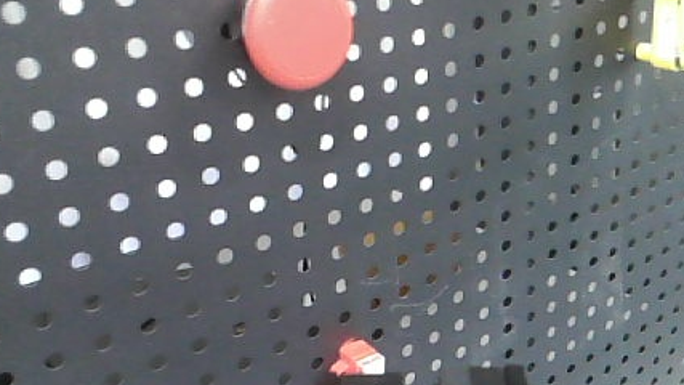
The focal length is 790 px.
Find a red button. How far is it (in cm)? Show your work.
Position in the image: (297, 24)
Endpoints: (244, 28), (353, 28)
Apparent size = 353 - 244 = 109 px
Real size ≈ 3.7 cm
Depth = focal length * real size / apparent size = 790 * 3.7 / 109 = 26.8 cm
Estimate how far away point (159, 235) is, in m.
0.271
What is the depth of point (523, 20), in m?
0.345
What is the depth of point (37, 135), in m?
0.239
